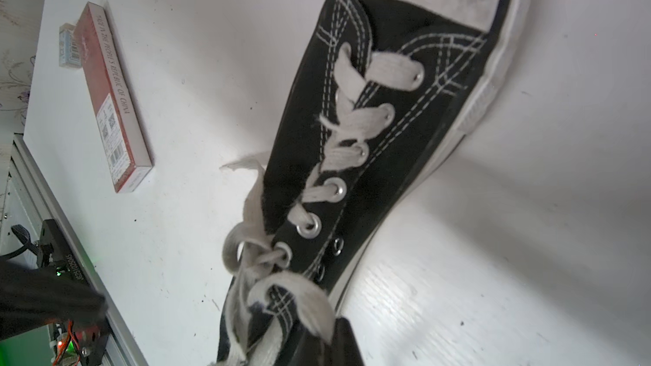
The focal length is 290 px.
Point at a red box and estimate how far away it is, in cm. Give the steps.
Pixel: (114, 96)
Edge pixels: (86, 3), (136, 186)
Apparent span = √((136 - 86)² + (186 - 3)²) = 190 px
Physical span ≈ 19.5 cm
Distance = focal length × physical span / apparent span = 290 × 19.5 / 190 = 29.8 cm
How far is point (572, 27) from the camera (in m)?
0.111
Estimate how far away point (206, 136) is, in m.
0.228
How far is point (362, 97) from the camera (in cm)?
11.4
